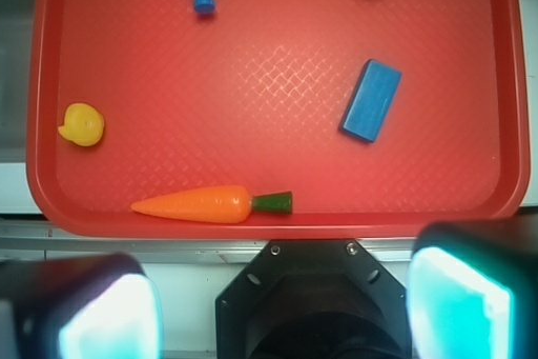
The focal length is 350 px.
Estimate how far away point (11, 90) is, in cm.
27.8
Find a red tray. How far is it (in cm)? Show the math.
Location: (274, 105)
Edge pixels: (32, 66), (522, 66)
Span in pixels = 522 - 32 = 490 px
True span ~ 39.0 cm
Distance from the camera = focal length * true span / span in pixels = 350 * 39.0 / 490 = 27.9 cm
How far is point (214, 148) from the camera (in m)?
0.271
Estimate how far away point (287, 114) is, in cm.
27.3
